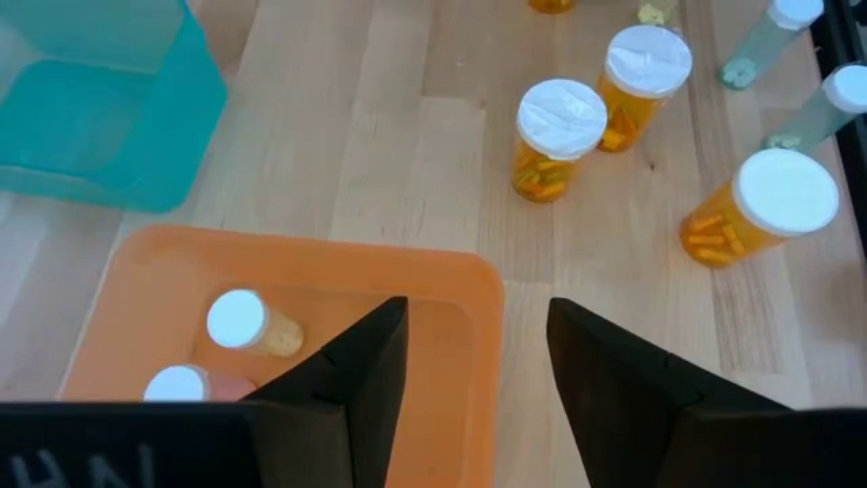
For the round white cap at (561, 110), the width is 5 centimeters.
A straight line from the round white cap at (561, 110) to the bottle at (787, 19) would be 16 centimeters long.
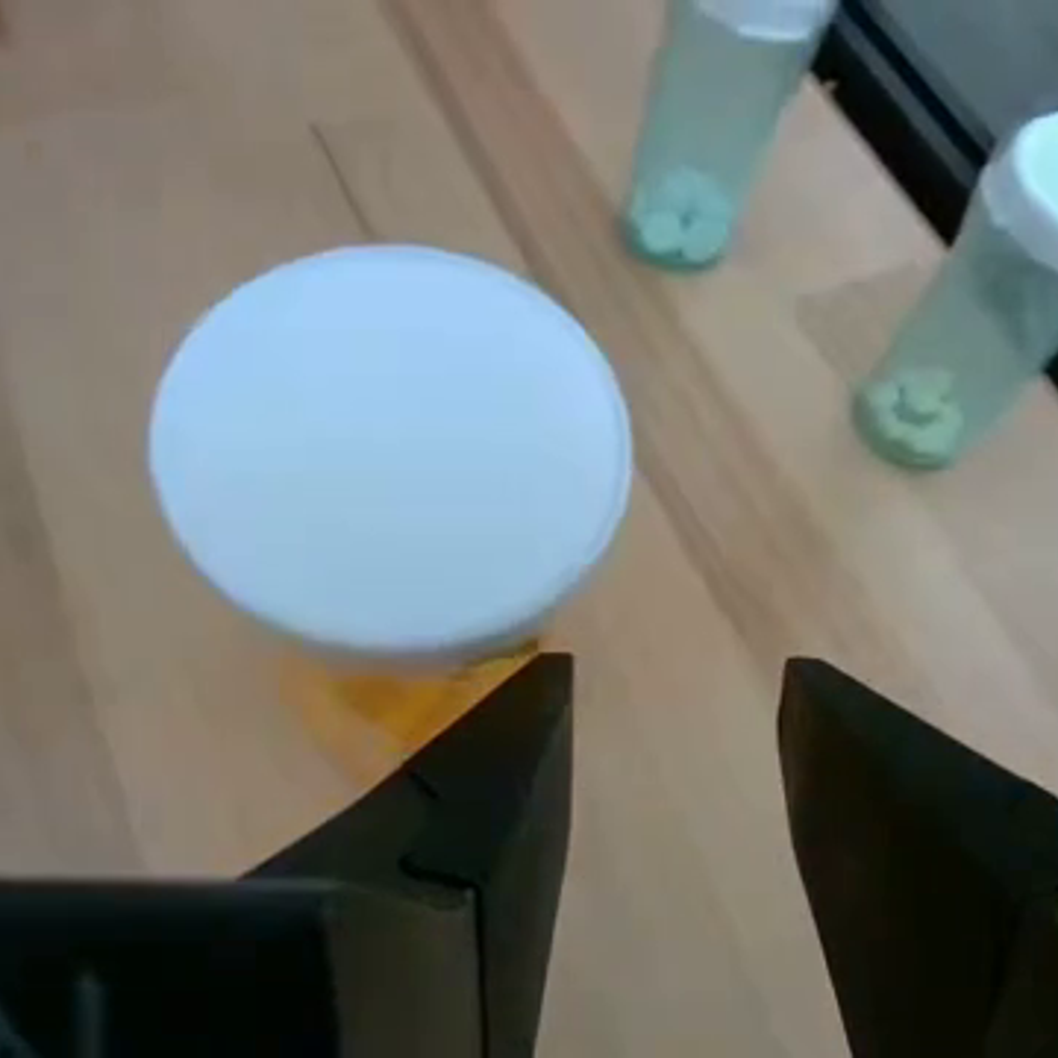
For the white cap at (392, 439), the width is 5 centimeters.
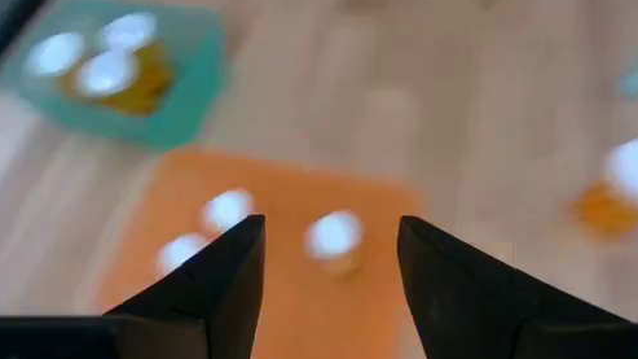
For the teal bin at (189, 26), the width is 14 centimeters.
